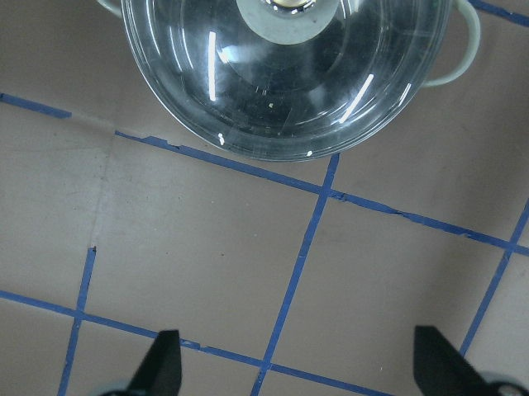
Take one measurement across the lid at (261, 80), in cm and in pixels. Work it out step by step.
Real span ≈ 21.8 cm
Endpoints: (146, 80), (424, 80)
Apparent span = 424 − 146 = 278 px
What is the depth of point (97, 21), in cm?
41.2
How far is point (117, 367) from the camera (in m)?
0.500
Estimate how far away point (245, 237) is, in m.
0.462
